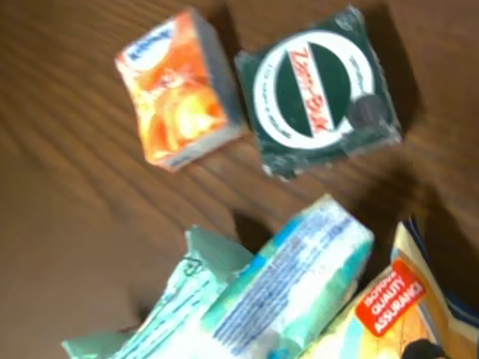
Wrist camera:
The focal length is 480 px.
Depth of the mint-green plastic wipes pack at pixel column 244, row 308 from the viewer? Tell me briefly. It's about 17.6 cm away.
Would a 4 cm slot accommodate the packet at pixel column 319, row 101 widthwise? No.
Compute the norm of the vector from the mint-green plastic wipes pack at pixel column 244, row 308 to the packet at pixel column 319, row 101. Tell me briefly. My estimate is 9.9 cm.
